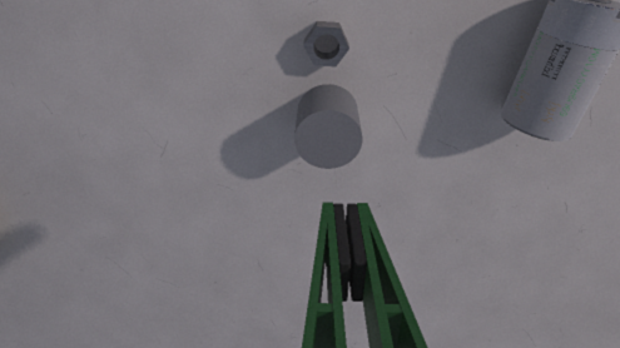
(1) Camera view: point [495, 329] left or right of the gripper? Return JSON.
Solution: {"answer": "right"}
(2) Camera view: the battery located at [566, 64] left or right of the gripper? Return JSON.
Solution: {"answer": "right"}
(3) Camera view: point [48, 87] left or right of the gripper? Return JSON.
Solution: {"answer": "left"}
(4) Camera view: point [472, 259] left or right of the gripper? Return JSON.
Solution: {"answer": "right"}
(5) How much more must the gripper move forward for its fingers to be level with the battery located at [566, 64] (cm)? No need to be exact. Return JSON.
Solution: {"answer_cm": 9}
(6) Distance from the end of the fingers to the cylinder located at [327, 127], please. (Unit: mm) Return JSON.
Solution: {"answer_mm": 97}
